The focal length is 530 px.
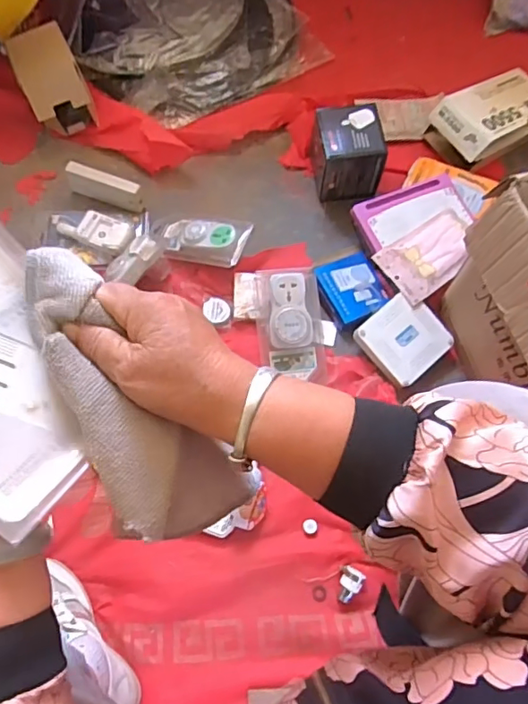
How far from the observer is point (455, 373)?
91.4cm

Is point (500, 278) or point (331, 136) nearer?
point (500, 278)

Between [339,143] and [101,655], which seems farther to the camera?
[339,143]

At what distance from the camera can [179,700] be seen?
2.265 ft

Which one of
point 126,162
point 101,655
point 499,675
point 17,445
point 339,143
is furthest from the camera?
point 126,162

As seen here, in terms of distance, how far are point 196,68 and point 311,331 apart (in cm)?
63.1

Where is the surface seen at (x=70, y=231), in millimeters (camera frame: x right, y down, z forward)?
(-343, -212, 963)

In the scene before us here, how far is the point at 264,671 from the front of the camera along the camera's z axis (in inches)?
27.68

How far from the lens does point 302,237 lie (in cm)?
100.6

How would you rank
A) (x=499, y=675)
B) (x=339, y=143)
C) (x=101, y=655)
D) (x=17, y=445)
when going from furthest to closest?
(x=339, y=143) > (x=101, y=655) > (x=17, y=445) > (x=499, y=675)

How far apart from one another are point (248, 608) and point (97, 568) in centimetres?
22.5

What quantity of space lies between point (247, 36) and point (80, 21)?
1.155 ft

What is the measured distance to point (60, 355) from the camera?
292 millimetres

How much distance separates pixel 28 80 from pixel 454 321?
34.39 inches

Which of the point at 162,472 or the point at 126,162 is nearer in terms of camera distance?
the point at 162,472

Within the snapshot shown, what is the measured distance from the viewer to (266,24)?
4.002 ft

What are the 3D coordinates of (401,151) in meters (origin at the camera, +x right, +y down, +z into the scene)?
(0.293, -0.424, 1.161)

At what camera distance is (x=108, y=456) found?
283 mm

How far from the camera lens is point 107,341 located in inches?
11.74

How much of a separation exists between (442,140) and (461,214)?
20.9 cm

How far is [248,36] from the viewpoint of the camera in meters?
1.170

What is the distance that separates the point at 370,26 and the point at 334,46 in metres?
0.120

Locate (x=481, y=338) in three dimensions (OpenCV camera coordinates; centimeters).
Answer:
(32.8, -1.9, 80.0)
